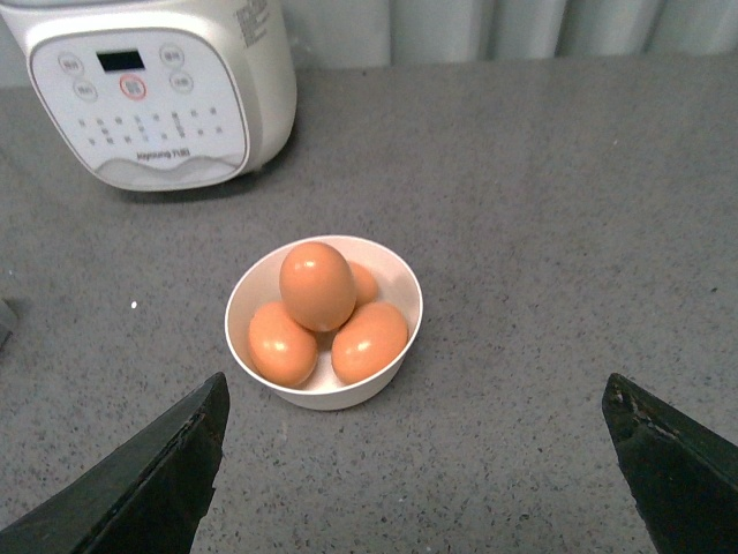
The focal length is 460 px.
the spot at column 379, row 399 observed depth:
11.2 inches
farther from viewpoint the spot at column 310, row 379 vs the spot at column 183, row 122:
the spot at column 183, row 122
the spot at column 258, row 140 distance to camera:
15.7 inches
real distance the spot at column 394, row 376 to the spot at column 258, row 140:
9.4 inches
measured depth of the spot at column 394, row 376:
11.6 inches
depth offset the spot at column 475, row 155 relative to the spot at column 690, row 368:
6.6 inches
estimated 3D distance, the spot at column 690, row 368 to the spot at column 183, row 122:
15.8 inches
